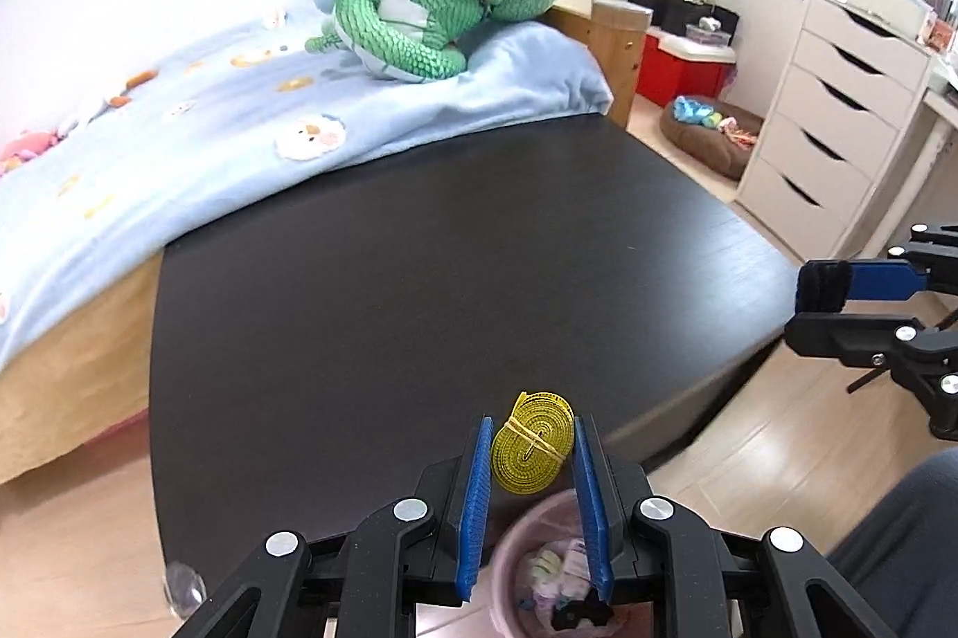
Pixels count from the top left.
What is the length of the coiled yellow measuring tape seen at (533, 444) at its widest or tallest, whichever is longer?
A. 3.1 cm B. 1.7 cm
A. 3.1 cm

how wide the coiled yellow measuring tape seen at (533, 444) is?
1.9 cm

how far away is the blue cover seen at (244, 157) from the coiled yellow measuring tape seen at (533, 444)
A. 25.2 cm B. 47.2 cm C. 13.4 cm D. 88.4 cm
B. 47.2 cm

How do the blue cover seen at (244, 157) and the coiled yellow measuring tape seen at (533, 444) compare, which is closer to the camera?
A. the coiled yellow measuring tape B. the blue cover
A. the coiled yellow measuring tape

